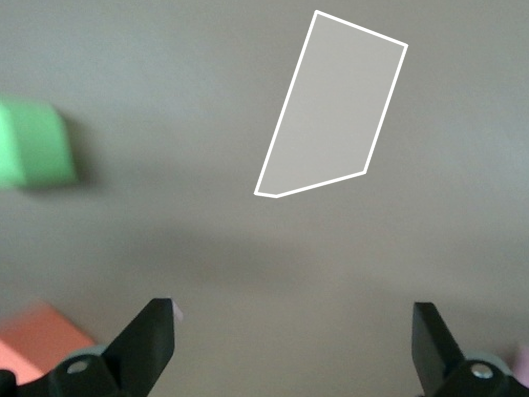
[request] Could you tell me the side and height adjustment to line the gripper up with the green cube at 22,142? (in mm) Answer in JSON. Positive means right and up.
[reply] {"right_mm": -216, "up_mm": 69}
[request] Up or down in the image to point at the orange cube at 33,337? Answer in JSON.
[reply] {"estimate": "down"}
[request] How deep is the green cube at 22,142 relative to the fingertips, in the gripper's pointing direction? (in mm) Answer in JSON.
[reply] {"estimate_mm": 149}
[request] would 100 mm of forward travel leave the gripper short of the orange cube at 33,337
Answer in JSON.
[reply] {"estimate": true}
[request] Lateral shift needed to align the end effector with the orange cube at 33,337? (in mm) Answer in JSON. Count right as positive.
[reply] {"right_mm": -224}
